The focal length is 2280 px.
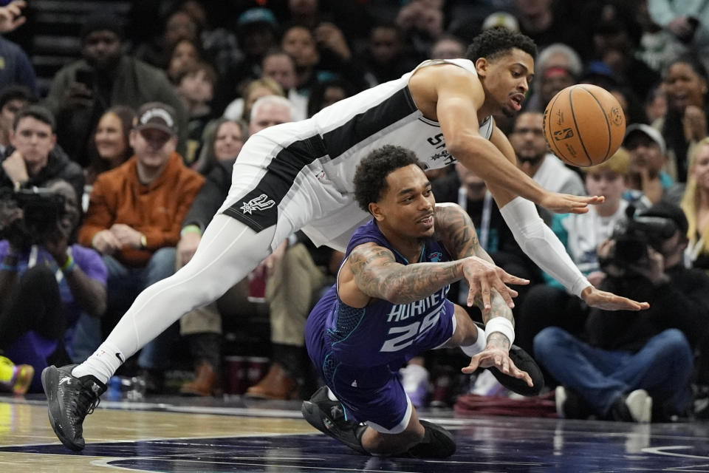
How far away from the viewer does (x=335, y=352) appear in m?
9.41

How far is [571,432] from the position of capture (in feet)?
40.3

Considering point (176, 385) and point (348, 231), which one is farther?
point (176, 385)

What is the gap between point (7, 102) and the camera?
18297mm

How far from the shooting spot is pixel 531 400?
49.1 feet

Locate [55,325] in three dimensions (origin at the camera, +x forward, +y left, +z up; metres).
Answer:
(15.29, 2.00, -0.60)

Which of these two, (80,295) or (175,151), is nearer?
(80,295)

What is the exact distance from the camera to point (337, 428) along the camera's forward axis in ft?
33.8

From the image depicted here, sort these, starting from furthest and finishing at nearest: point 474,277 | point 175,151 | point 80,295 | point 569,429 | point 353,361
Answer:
point 175,151 > point 80,295 > point 569,429 > point 353,361 > point 474,277

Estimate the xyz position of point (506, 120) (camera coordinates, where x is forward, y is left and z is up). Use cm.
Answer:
(1767, -118, 90)

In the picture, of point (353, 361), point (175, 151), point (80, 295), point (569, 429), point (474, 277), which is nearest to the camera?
point (474, 277)

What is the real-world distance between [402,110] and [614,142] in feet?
3.01

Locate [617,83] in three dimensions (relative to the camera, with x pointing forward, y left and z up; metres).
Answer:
(20.00, -2.30, 1.35)

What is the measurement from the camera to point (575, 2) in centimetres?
2395

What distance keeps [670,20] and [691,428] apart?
8.83 meters

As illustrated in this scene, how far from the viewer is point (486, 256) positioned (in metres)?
9.24

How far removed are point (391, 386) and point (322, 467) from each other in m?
1.27

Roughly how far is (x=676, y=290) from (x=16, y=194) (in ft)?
14.1

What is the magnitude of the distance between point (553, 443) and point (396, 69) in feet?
39.1

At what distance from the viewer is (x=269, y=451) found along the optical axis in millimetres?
9375

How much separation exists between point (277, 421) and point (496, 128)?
306cm

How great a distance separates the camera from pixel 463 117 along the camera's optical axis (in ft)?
29.6

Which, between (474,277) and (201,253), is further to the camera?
(201,253)
